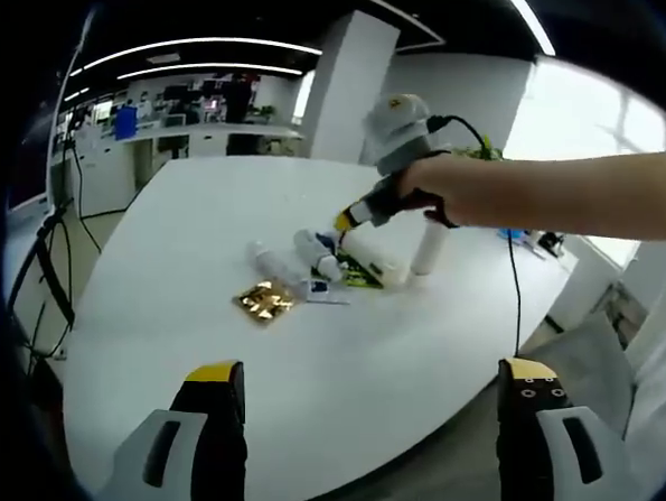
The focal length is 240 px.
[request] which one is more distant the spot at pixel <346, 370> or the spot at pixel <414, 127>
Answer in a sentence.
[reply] That's the spot at pixel <346, 370>.
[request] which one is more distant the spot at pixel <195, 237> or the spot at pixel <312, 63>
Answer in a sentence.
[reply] That's the spot at pixel <312, 63>.
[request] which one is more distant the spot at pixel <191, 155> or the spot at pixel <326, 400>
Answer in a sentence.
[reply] That's the spot at pixel <191, 155>.
